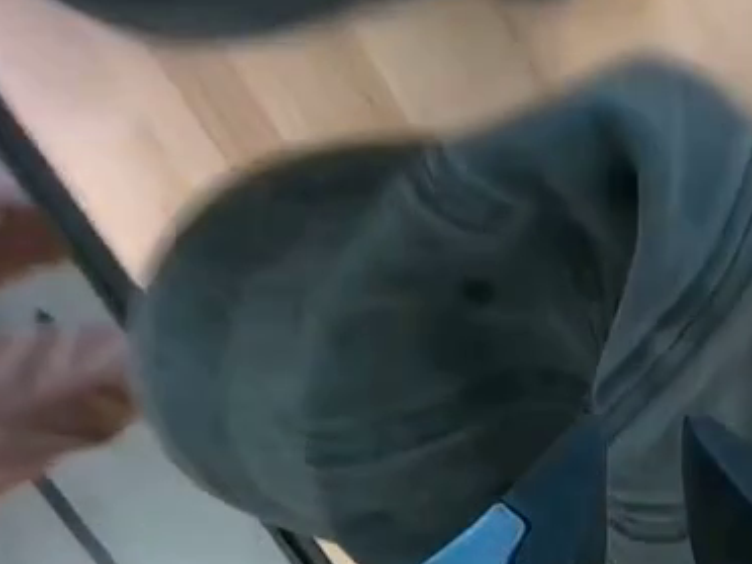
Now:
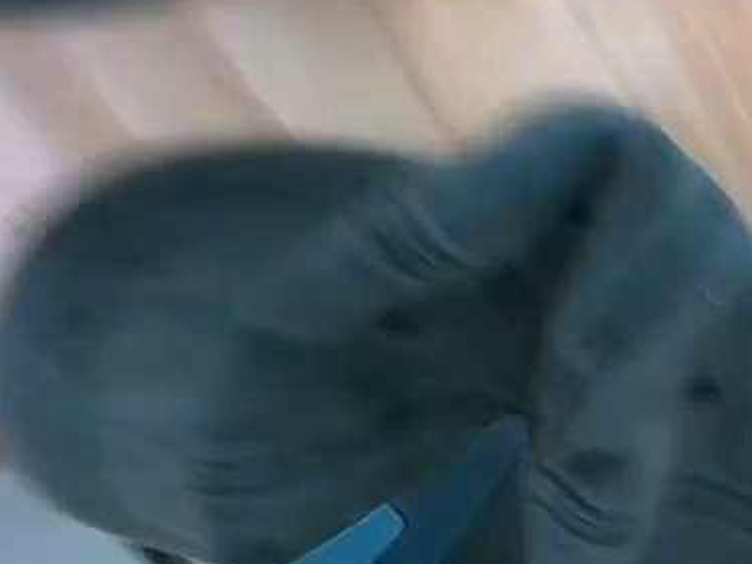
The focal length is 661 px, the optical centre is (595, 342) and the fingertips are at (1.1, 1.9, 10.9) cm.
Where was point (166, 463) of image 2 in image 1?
[287, 444]
